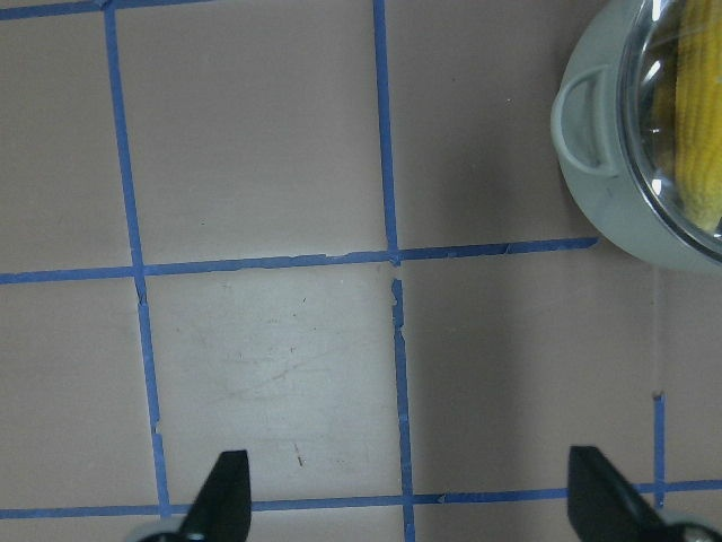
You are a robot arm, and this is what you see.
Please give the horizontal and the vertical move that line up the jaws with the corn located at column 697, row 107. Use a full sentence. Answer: Lining the jaws up with the corn located at column 697, row 107 requires a translation of 22.5 centimeters right and 15.1 centimeters up.
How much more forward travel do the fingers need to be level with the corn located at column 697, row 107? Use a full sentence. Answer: The approach-axis offset between the TCP and the corn located at column 697, row 107 is 23.4 centimeters.
